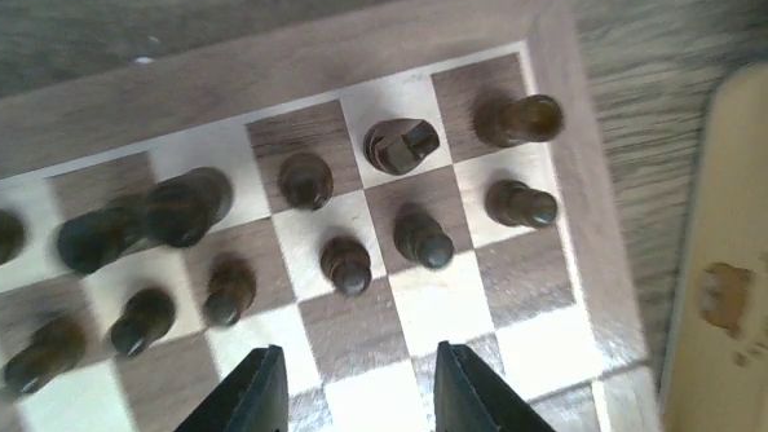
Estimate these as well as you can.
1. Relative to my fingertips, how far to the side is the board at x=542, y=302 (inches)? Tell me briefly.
Looks like 2.5 inches right.
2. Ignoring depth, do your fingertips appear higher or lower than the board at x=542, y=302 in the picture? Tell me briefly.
The fingertips are lower in the picture.
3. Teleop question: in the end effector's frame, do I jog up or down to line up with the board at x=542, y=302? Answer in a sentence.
You'd move down.
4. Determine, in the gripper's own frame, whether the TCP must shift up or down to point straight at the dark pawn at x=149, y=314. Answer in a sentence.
It's down.
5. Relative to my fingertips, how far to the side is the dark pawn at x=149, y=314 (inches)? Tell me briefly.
Looks like 2.4 inches left.
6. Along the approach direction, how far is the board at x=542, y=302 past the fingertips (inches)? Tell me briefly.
Close to 2.8 inches.
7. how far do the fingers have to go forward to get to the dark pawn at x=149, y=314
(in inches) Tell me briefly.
About 1.7 inches.
